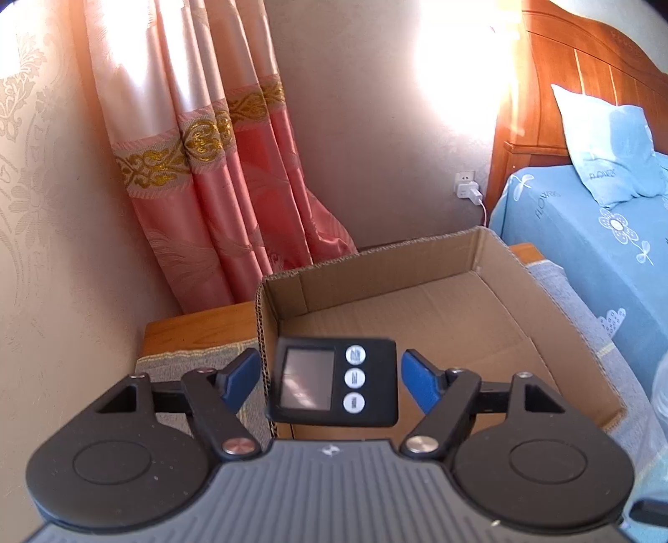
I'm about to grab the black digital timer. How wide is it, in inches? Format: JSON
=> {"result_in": 2.3}
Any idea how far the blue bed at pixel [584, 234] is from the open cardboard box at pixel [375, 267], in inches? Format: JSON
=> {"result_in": 25.4}
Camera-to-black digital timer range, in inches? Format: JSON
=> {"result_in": 5.4}
